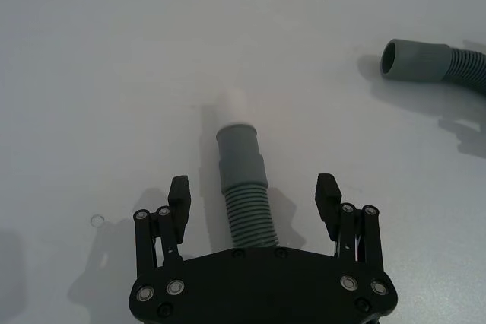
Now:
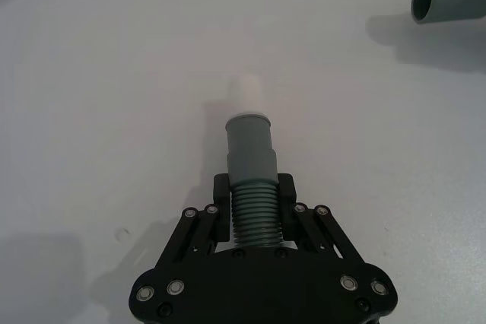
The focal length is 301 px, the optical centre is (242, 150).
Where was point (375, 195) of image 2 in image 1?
hidden
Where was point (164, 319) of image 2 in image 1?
on the gripper
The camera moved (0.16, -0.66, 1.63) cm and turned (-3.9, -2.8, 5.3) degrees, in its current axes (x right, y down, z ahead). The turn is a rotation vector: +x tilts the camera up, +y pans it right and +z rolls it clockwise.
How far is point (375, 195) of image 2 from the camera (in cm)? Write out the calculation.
Same point in image 1: hidden, so can't triangulate
Depth ≈ 18.9 cm
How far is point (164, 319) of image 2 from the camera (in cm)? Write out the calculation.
Same point in image 1: it moves with the camera, so can't triangulate
Depth ≈ 9.1 cm
